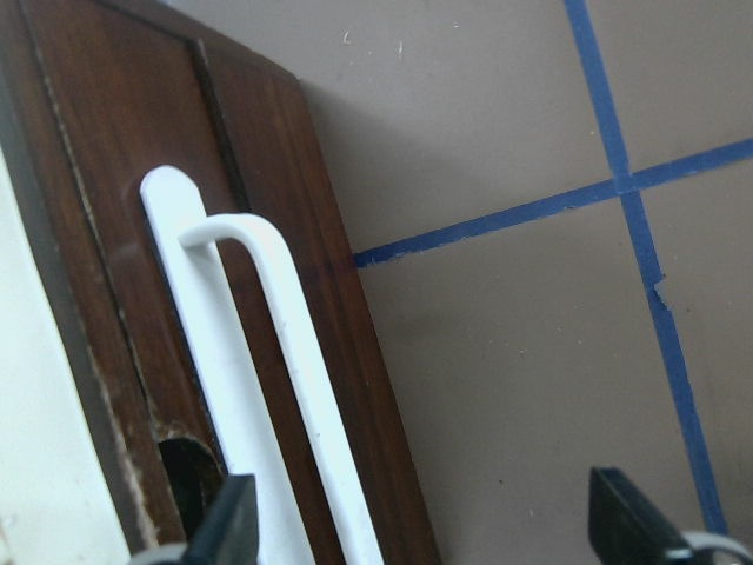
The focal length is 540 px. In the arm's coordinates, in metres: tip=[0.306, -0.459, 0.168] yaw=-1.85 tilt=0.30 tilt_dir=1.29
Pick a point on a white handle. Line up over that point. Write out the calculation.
White handle: pixel (254, 389)
Going straight down, the gripper lands at: (485, 355)
Gap right in the picture ≈ -0.062 m
Gap up in the picture ≈ 0.020 m (measured in the arm's xy plane; from this camera angle, the point appears below the landing spot)
Picture right, in the arm's axes = (cos(yaw), sin(yaw)) = (cos(-1.85), sin(-1.85)) = (-0.276, -0.961)
Picture up, in the arm's axes = (-sin(yaw), cos(yaw)) = (0.961, -0.276)
Move = gap right × picture right + gap up × picture up = -0.062 × (-0.276, -0.961) + 0.020 × (0.961, -0.276) = (0.036, 0.054) m
Target = tip + move = (0.306, -0.459) + (0.036, 0.054) = (0.342, -0.405) m
Length of the move = √(0.036² + 0.054²) = 0.065 m
Lined up before the move (within 0.02 m)? 0.065 ≥ 0.02, so no
